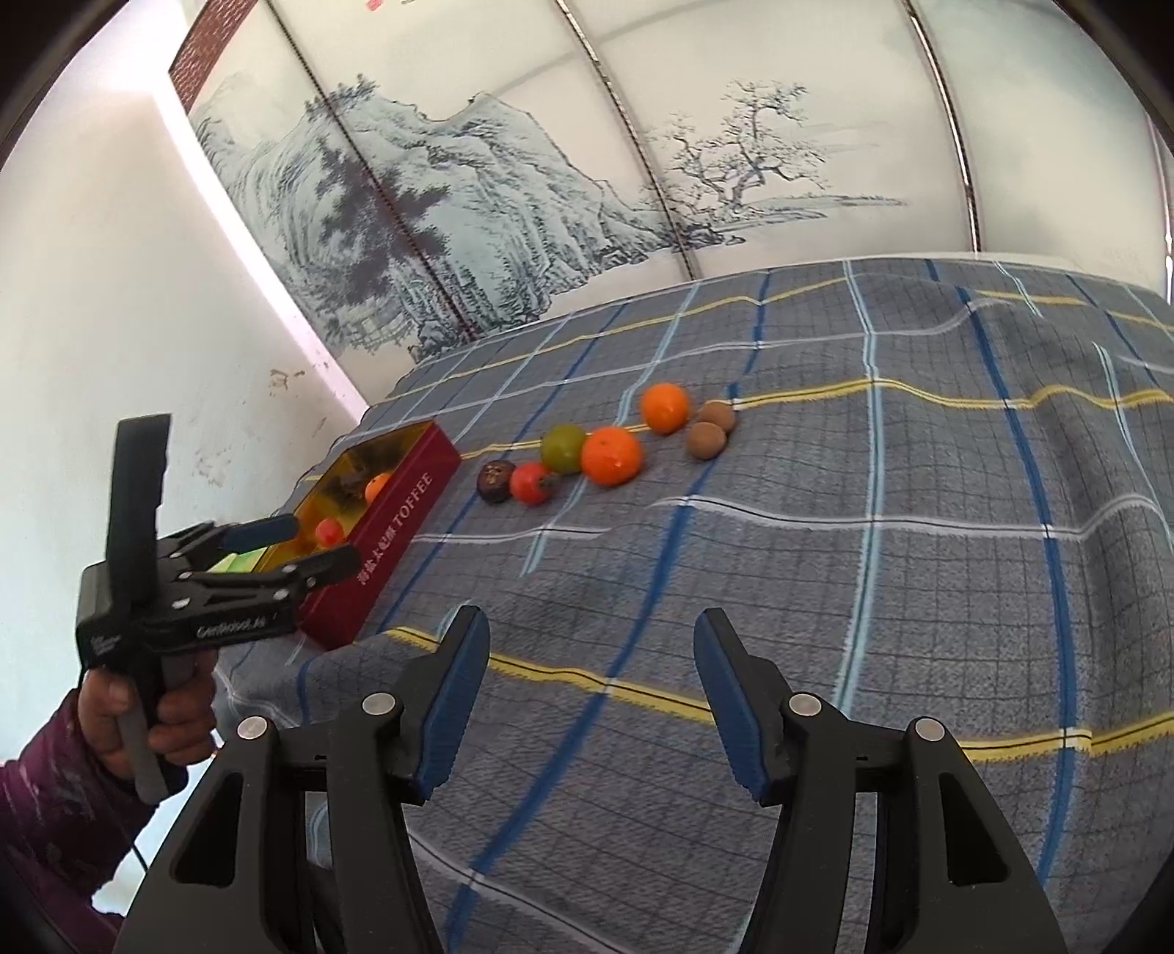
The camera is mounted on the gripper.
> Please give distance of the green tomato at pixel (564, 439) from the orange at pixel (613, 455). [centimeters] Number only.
4.9
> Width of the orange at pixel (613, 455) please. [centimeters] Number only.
4.0
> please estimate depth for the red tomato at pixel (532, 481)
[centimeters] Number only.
31.3
